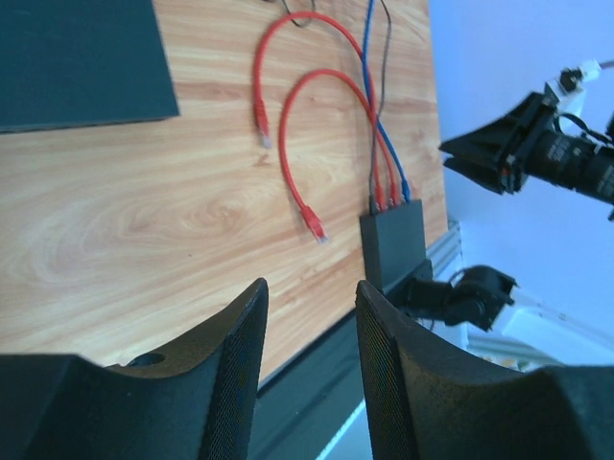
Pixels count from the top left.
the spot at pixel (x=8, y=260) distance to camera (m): 0.202
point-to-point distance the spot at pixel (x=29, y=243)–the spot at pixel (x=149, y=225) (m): 0.073
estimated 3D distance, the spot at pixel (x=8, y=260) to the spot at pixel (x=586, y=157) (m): 0.510
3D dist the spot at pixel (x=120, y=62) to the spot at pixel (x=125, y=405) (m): 0.239
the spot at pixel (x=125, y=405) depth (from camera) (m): 0.043
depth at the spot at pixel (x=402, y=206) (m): 0.550
